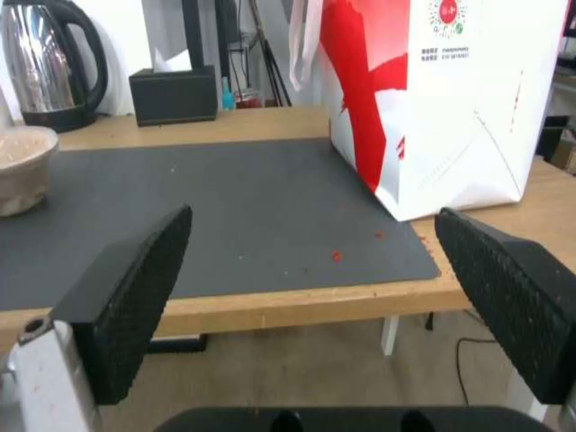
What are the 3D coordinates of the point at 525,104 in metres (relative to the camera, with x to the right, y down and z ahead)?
(0.294, -0.104, 0.361)

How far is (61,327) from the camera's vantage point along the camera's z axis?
64mm

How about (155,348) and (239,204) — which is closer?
(239,204)

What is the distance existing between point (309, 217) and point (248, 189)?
0.393 feet

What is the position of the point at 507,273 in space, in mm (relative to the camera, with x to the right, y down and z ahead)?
(64, 13, 85)

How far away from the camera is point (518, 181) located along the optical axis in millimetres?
394

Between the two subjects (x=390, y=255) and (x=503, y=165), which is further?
(x=503, y=165)

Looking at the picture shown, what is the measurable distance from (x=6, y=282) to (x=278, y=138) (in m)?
0.485

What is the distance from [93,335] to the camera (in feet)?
0.218

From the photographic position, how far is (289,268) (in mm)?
329

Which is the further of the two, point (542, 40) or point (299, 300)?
point (542, 40)

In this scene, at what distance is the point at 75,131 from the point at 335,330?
44.08 inches

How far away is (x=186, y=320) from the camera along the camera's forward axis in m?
0.286

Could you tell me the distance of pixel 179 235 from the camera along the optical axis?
0.110 meters

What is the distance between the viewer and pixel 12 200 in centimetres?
40.2

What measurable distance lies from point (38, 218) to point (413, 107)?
51.2 centimetres

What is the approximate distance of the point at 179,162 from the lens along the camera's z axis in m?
0.562

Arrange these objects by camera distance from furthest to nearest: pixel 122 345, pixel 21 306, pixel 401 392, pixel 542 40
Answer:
pixel 401 392 → pixel 542 40 → pixel 21 306 → pixel 122 345

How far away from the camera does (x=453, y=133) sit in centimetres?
36.2

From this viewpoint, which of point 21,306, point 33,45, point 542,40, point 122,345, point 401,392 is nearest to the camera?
point 122,345

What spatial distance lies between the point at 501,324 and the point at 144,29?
0.929 m

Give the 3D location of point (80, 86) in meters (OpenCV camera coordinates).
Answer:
(-0.542, -0.251, 0.747)

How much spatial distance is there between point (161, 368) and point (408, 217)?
3.806 feet
